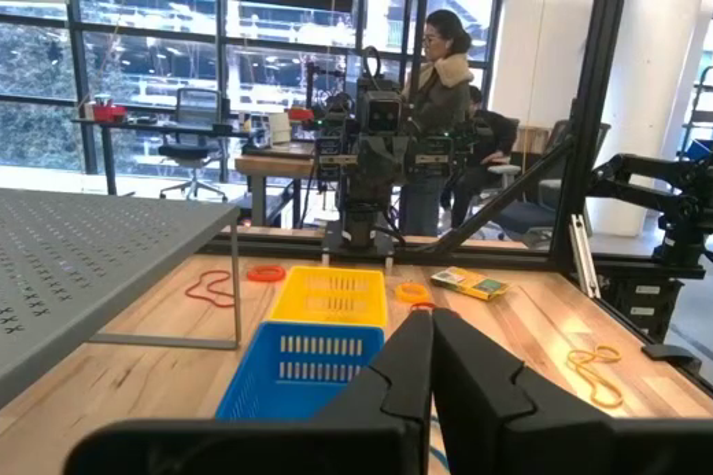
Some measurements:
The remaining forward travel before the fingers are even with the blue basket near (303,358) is 25.8 centimeters.
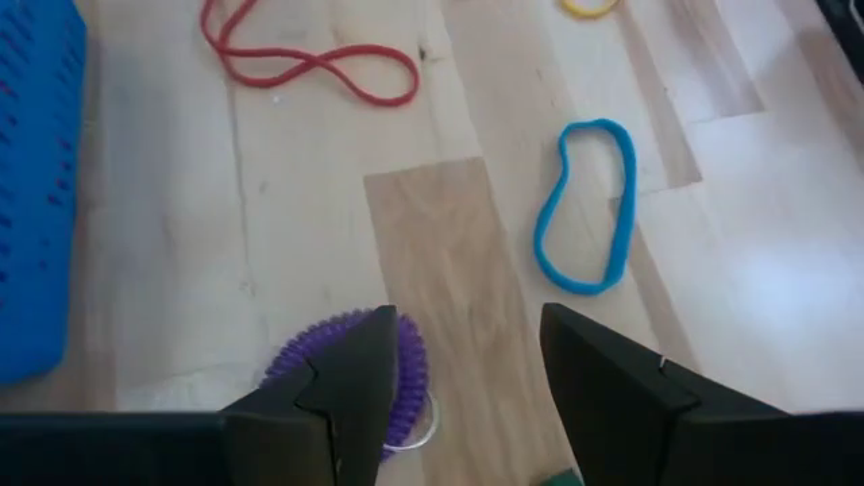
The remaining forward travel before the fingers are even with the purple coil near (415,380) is 1.9 centimeters.
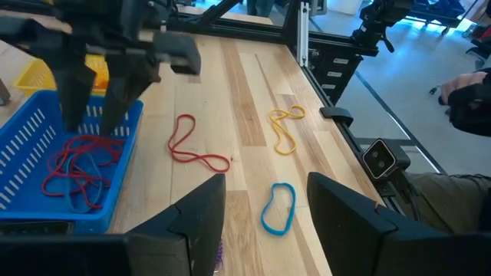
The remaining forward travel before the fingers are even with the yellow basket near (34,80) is 21.1 centimeters.
